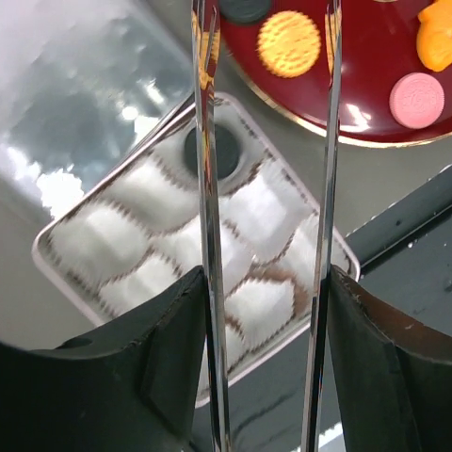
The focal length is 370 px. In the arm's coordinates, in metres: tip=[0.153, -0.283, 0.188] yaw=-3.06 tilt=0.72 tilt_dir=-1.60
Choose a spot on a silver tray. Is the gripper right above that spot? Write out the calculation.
Silver tray: at (268, 211)
Where the gripper would land: (251, 222)
Error right in the picture ≈ 0.015 m
Error up in the picture ≈ 0.008 m
Picture right, in the arm's axes = (cos(yaw), sin(yaw)) = (cos(-3.06), sin(-3.06)) = (-0.997, -0.082)
Picture up, in the arm's axes = (-sin(yaw), cos(yaw)) = (0.082, -0.997)
Move = error right × picture right + error up × picture up = 0.015 × (-0.997, -0.082) + 0.008 × (0.082, -0.997) = (-0.014, -0.009) m
Goal = tip + move = (0.153, -0.283) + (-0.014, -0.009) = (0.139, -0.292) m
Distance to move = √((-0.014)² + (-0.009)²) = 0.017 m
Lined up (within 0.02 m)? 0.017 < 0.02, so yes
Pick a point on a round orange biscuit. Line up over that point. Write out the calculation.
Round orange biscuit: at (289, 42)
Where the gripper would land: (251, 222)
Error right in the picture ≈ 0.032 m
Error up in the picture ≈ 0.139 m
Picture right, in the arm's axes = (cos(yaw), sin(yaw)) = (cos(-3.06), sin(-3.06)) = (-0.997, -0.082)
Picture up, in the arm's axes = (-sin(yaw), cos(yaw)) = (0.082, -0.997)
Move = error right × picture right + error up × picture up = 0.032 × (-0.997, -0.082) + 0.139 × (0.082, -0.997) = (-0.021, -0.141) m
Goal = tip + move = (0.153, -0.283) + (-0.021, -0.141) = (0.132, -0.424) m
Distance to move = √((-0.021)² + (-0.141)²) = 0.143 m
Lined up before moving (within 0.02 m)? 0.143 ≥ 0.02, so no
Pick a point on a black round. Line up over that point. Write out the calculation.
Black round: at (236, 13)
Where the gripper would land: (251, 222)
Error right in the picture ≈ -0.008 m
Error up in the picture ≈ 0.158 m
Picture right, in the arm's axes = (cos(yaw), sin(yaw)) = (cos(-3.06), sin(-3.06)) = (-0.997, -0.082)
Picture up, in the arm's axes = (-sin(yaw), cos(yaw)) = (0.082, -0.997)
Move = error right × picture right + error up × picture up = -0.008 × (-0.997, -0.082) + 0.158 × (0.082, -0.997) = (0.021, -0.157) m
Goal = tip + move = (0.153, -0.283) + (0.021, -0.157) = (0.174, -0.440) m
Distance to move = √(0.021² + (-0.157)²) = 0.158 m
Lined up before moving (within 0.02 m)? 0.158 ≥ 0.02, so no
